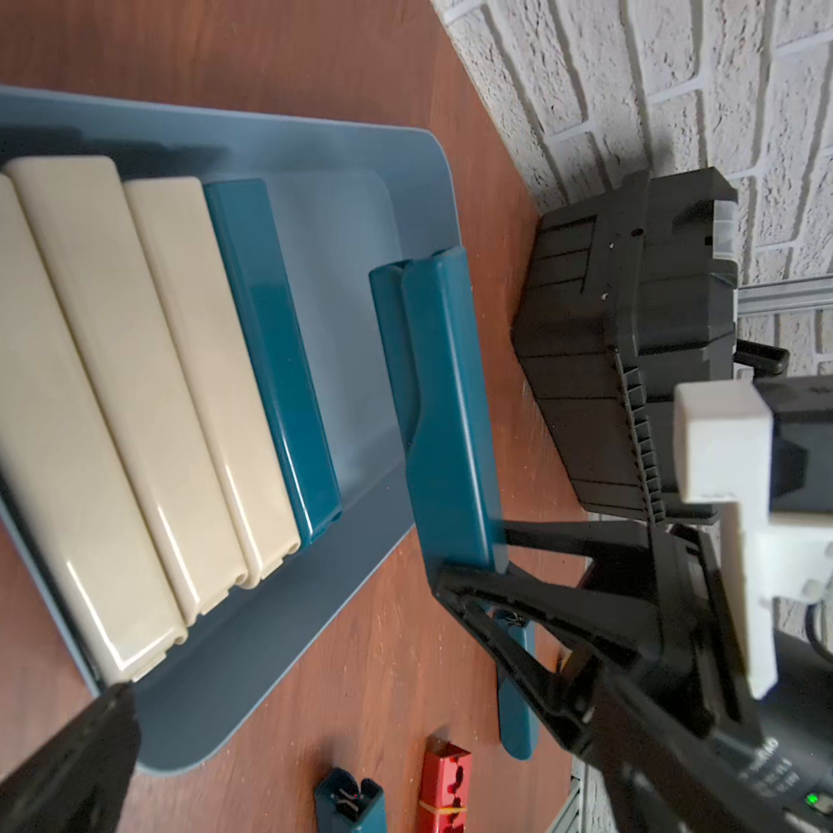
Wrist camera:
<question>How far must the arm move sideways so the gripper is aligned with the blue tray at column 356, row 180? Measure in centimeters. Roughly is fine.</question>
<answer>left by 1 cm</answer>
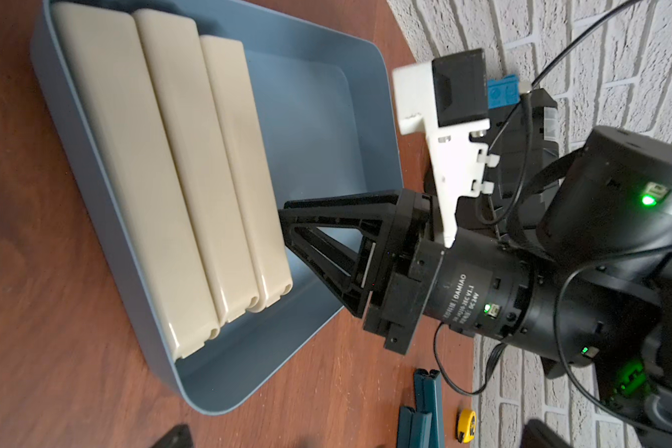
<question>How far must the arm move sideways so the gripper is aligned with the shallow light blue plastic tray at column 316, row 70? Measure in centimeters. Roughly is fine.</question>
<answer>left by 4 cm</answer>
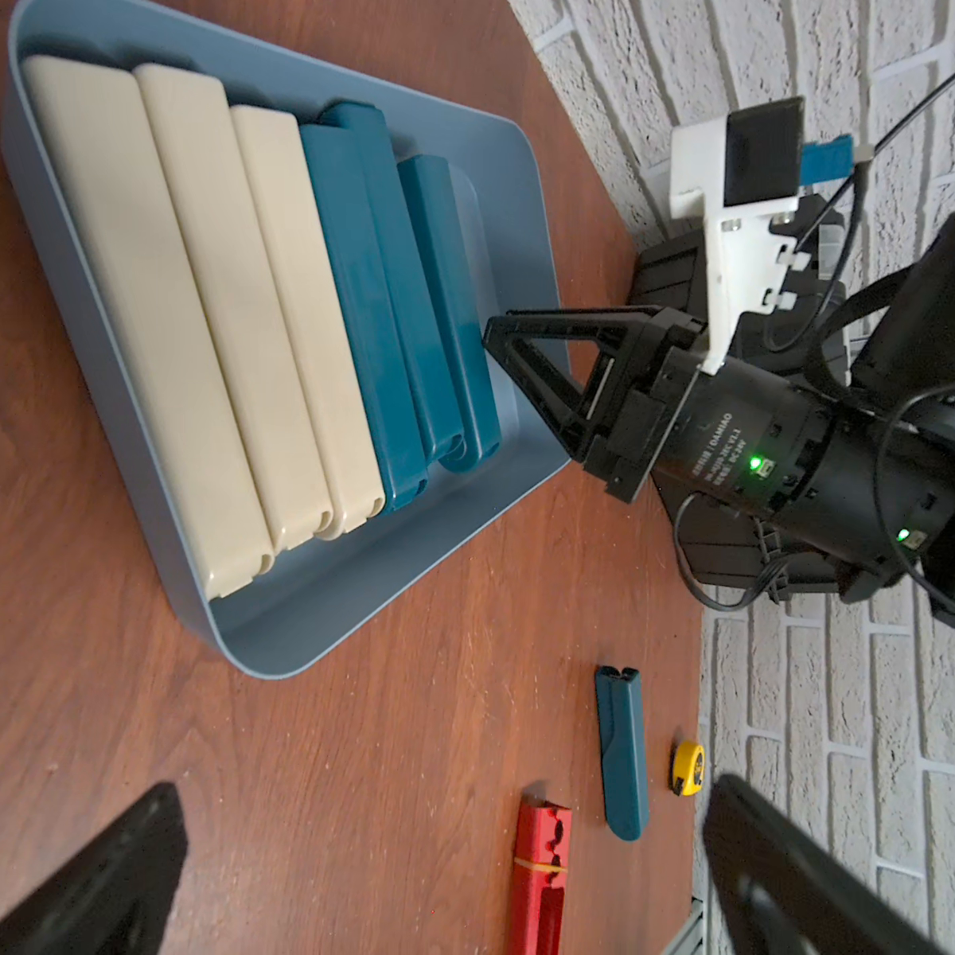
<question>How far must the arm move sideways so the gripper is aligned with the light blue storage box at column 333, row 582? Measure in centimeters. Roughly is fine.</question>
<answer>left by 5 cm</answer>
